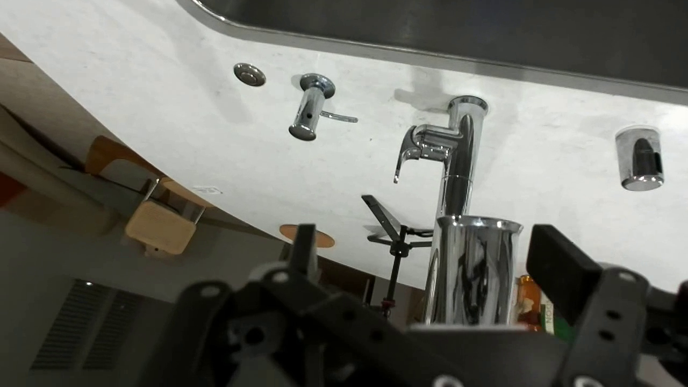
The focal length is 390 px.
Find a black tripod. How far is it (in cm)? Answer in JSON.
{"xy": [399, 247], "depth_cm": 101.7}
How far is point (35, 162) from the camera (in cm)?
371.6
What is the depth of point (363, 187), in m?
0.84
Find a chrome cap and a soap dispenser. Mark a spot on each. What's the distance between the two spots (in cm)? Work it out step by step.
Chrome cap: at (640, 159), depth ≈ 46.6 cm
Soap dispenser: at (310, 109), depth ≈ 51.5 cm
Difference across the image ≈ 39.9 cm
Depth difference = 51.5 - 46.6 = 4.9 cm
Total distance = √(difference across the image² + depth difference²) = √(39.9² + 4.9²) = 40.2 cm
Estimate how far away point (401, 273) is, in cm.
149.7
